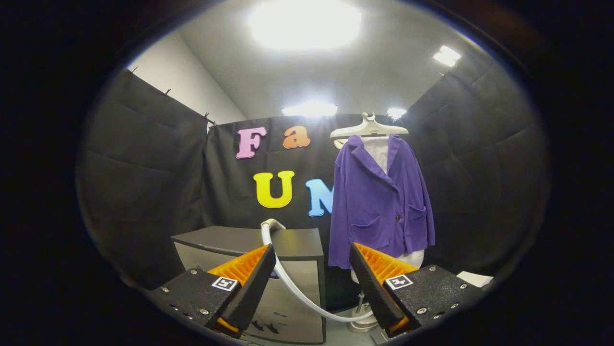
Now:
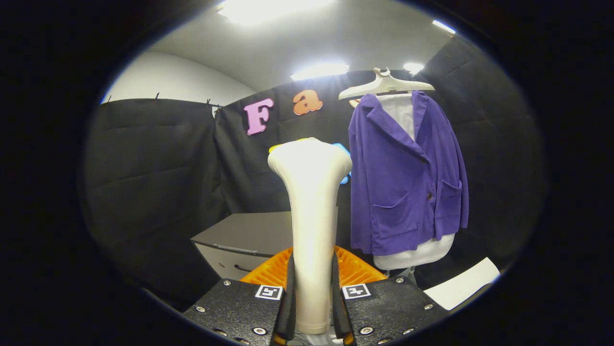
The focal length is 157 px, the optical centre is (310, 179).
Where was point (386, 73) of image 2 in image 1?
[372, 118]
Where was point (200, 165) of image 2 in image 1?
[185, 175]
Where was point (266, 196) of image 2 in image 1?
[243, 219]
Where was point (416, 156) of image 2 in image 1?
[387, 186]
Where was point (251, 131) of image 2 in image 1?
[240, 155]
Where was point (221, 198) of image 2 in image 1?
[198, 212]
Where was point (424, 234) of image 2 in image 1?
[396, 250]
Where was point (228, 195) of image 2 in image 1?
[205, 211]
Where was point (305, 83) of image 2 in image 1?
[297, 119]
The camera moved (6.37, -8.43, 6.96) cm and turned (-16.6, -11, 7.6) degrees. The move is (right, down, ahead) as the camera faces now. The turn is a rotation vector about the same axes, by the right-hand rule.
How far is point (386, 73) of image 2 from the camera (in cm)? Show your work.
In image 1: (372, 118)
Lens distortion: too large to triangulate
Estimated depth ≈ 38.4 cm
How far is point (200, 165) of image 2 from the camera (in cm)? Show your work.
In image 1: (185, 175)
Lens distortion: too large to triangulate
Estimated depth ≈ 99.5 cm
